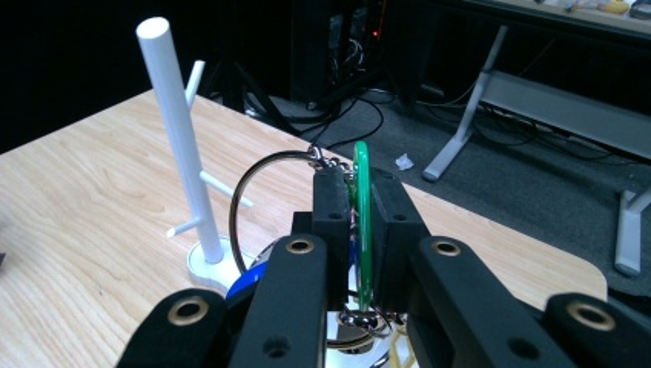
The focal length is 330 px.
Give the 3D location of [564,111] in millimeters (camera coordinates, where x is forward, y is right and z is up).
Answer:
(1284, 928, 282)

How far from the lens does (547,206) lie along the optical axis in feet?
4.36

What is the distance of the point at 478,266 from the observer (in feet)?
0.22

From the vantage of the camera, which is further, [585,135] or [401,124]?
[401,124]

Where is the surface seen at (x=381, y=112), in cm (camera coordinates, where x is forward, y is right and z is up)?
(179.9, 30.5, 38.3)

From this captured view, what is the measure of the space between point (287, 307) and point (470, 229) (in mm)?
425

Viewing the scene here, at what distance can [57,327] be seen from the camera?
0.33 m

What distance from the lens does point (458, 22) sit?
5.550ft

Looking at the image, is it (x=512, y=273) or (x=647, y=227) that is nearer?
(x=512, y=273)

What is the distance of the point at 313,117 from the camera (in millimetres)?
1737

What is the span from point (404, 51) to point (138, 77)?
1.21 m

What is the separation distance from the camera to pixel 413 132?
5.496 feet

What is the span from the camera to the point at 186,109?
0.829ft

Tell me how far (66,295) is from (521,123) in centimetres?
194.2

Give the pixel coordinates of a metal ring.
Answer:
(247, 190)

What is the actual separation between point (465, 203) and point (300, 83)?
0.99m

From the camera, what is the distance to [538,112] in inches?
52.84

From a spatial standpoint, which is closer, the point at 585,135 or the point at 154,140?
the point at 154,140
